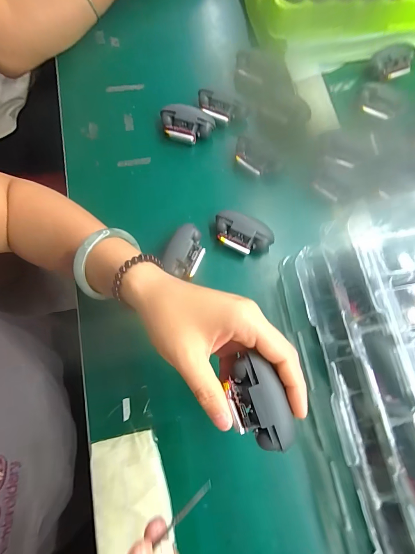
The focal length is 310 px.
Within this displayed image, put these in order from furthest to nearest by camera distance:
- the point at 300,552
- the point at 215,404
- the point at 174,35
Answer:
the point at 174,35, the point at 300,552, the point at 215,404

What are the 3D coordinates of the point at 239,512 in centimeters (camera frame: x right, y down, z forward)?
(2.9, 21.6, 27.1)

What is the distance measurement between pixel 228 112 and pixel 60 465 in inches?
16.21

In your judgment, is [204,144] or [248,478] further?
[204,144]

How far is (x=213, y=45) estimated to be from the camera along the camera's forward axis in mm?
429

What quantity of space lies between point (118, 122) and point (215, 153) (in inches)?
5.11

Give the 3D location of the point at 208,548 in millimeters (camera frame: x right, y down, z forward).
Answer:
(0, 240, 259)

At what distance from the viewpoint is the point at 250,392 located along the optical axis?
194 millimetres

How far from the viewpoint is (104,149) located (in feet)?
1.259

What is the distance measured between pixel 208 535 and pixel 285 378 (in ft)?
0.606

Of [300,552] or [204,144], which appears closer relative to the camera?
[300,552]

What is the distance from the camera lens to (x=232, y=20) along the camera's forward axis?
17.23 inches

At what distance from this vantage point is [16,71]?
15.91 inches

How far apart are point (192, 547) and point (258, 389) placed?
0.184 meters

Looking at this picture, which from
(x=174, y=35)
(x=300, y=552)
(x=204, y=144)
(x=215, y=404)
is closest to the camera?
(x=215, y=404)

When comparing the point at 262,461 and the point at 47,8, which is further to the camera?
the point at 47,8

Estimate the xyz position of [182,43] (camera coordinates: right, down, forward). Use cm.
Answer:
(-3.6, -31.3, 43.6)

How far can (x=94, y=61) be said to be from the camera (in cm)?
42.4

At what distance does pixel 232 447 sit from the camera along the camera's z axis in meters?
0.290

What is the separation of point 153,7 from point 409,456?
612 millimetres

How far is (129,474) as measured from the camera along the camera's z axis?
272mm

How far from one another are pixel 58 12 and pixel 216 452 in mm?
541

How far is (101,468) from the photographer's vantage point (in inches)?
10.76
